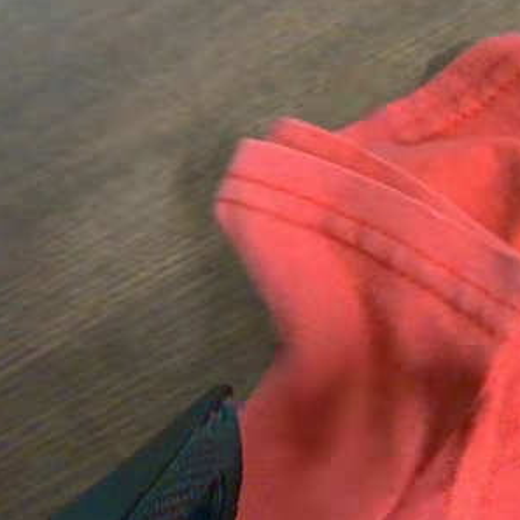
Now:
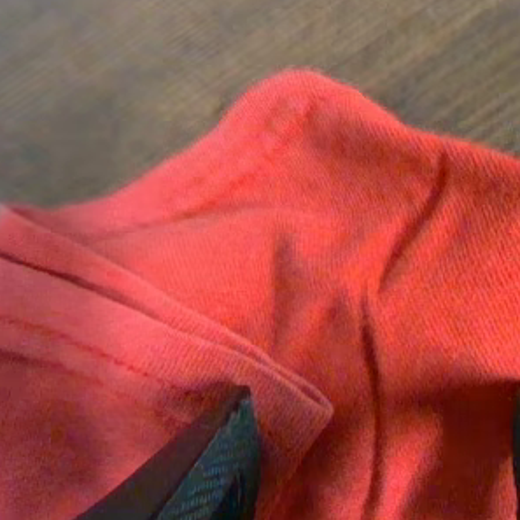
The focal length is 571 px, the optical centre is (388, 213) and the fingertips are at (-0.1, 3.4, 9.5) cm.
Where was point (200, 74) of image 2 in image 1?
[415, 31]
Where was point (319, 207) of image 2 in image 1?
out of view
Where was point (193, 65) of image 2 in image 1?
[409, 23]
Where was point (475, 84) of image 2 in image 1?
out of view
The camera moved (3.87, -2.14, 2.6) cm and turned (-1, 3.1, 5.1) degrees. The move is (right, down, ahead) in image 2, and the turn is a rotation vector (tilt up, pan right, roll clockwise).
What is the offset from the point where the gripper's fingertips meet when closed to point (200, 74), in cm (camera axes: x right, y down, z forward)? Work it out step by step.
Match in image 1: (415, 31)
Lens distortion: small
Without the rotation = (415, 31) rotated by (1, -3.1, -5.1) degrees = (367, 20)
Shift in x = 367 - 200 = 167 px
Pixels from centre = 367 - 388 = -21 px
Depth = (focal length · move right - pixels from centre · move ahead) / shift = (571 · 3.87 - (-21) · 2.6) / 167 = (2209.77 - (-54.6)) / 167 = 2264.37 / 167 = 13.6 cm
Right of the camera = (x - centre x) · depth / focal length = (200 - 388) · 13.6 / 571 = -4.5 cm
Down from the camera = (y - centre y) · depth / focal length = (74 - 213) · 13.6 / 571 = -3.3 cm
Offset = (right, down, depth) - fingertips = (-4.5, -3.3, 13.6) - (-0.1, 3.4, 9.5) = (-4.4, -6.7, 4.1) cm
Between the fingers? no
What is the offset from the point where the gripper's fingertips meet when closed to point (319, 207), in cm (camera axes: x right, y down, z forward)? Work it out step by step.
Match in image 1: out of view, so can't triangulate
Depth by eye ≈ 11.7 cm
Right of the camera = (x - centre x) · depth / focal length = (319 - 388) · 11.7 / 571 = -1.4 cm
Down from the camera = (y - centre y) · depth / focal length = (207 - 213) · 11.7 / 571 = -0.1 cm
Offset = (right, down, depth) - fingertips = (-1.4, -0.1, 11.7) - (-0.1, 3.4, 9.5) = (-1.3, -3.5, 2.2) cm
Between the fingers? no
